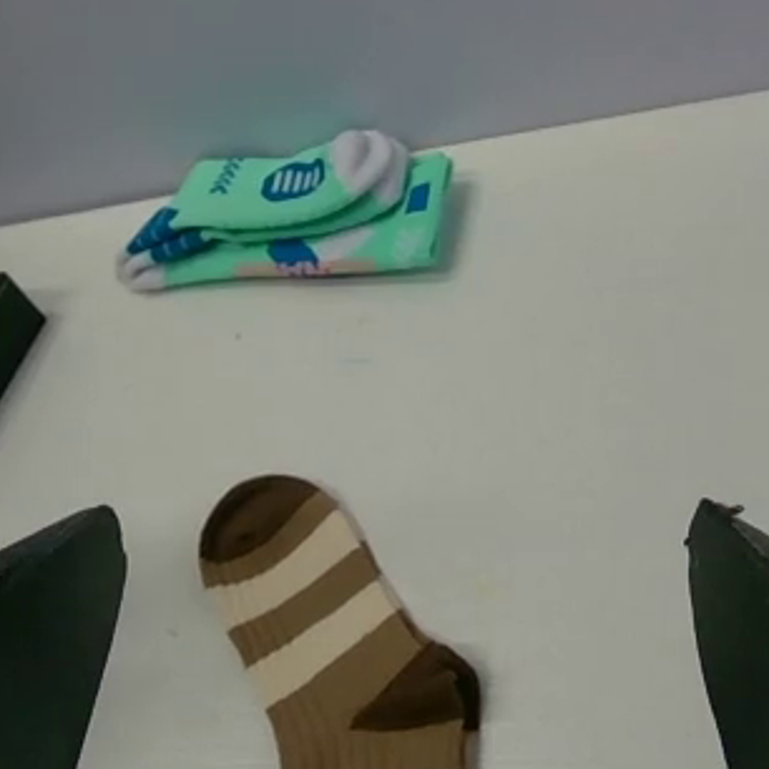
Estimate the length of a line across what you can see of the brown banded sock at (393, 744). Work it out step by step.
Physical span ≈ 8.9 cm
Edge pixels: (281, 768), (476, 727)
Span in the image = √((476 − 281)² + (768 − 727)²) = 199 px
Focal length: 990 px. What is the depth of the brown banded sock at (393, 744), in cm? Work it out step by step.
Distance = focal length × physical span ÷ span in the image = 990 × 8.9 ÷ 199 = 44.3 cm
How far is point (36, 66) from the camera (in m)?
0.64
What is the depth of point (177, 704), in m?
0.48
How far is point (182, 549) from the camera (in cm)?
53.3
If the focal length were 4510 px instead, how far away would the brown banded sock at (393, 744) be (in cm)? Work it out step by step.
Distance = focal length × physical span ÷ span in the image = 4510 × 8.9 ÷ 199 = 201.7 cm
